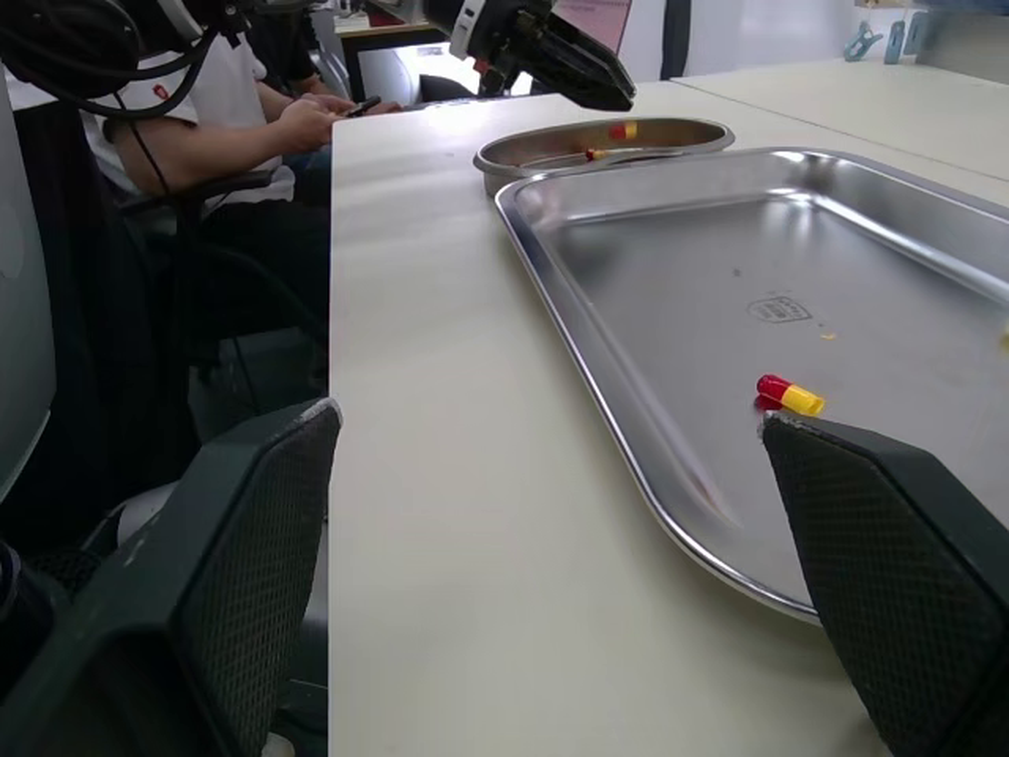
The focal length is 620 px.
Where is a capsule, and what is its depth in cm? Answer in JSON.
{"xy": [804, 401], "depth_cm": 20.1}
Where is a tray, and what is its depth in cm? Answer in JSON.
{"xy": [842, 275], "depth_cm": 28.3}
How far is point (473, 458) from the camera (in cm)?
20.2
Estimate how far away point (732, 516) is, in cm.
17.0
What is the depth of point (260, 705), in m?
0.069
